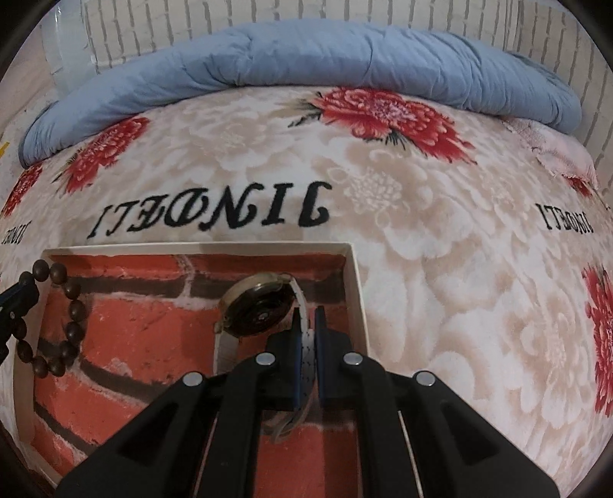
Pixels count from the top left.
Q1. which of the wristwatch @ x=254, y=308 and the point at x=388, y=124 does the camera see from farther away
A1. The point at x=388, y=124.

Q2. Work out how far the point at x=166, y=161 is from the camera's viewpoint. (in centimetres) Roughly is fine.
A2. Approx. 26 centimetres.

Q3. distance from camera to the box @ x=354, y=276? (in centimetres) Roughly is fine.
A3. Approx. 14 centimetres.

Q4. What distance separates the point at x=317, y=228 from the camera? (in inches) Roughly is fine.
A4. Approx. 8 inches.

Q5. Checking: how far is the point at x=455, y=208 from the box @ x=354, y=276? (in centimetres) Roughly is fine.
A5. Approx. 14 centimetres.

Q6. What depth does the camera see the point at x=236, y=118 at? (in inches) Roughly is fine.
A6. Approx. 12 inches.

